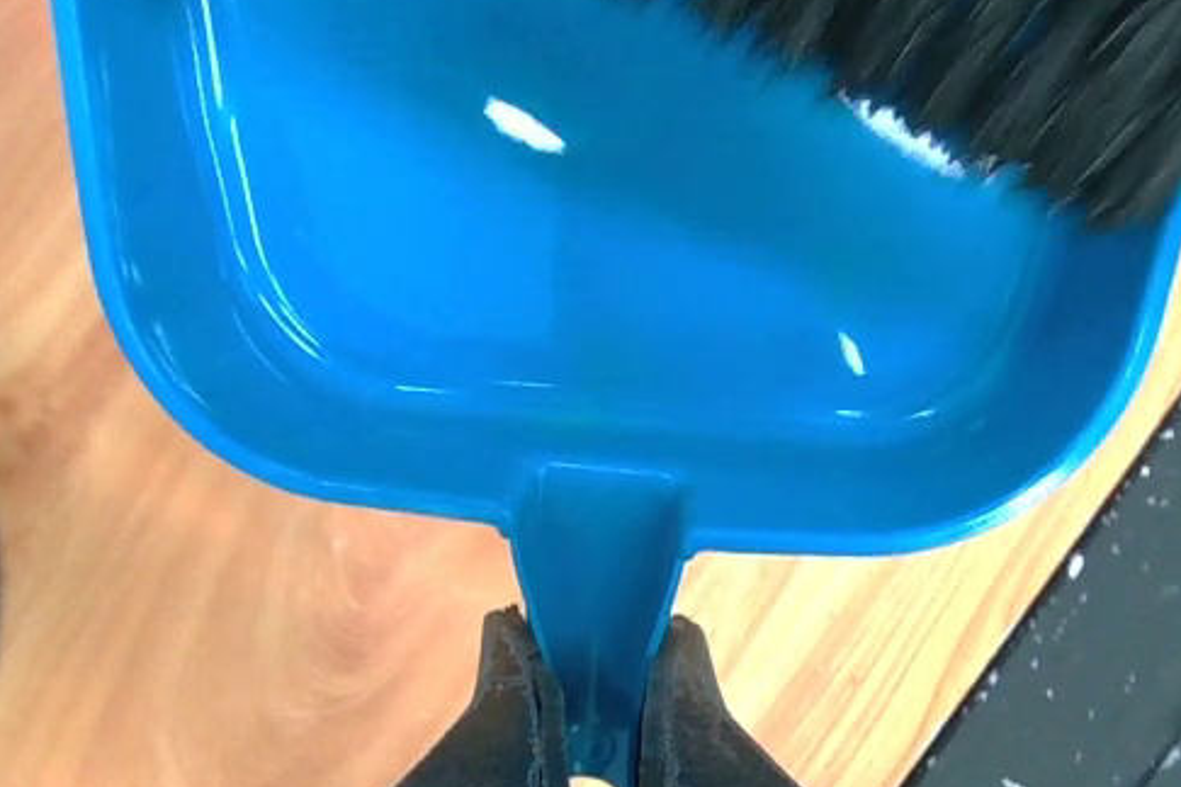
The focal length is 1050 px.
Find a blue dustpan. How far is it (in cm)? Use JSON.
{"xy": [552, 287], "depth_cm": 13.2}
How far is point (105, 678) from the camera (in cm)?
30.0
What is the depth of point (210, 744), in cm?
30.5
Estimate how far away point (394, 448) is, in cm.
12.9
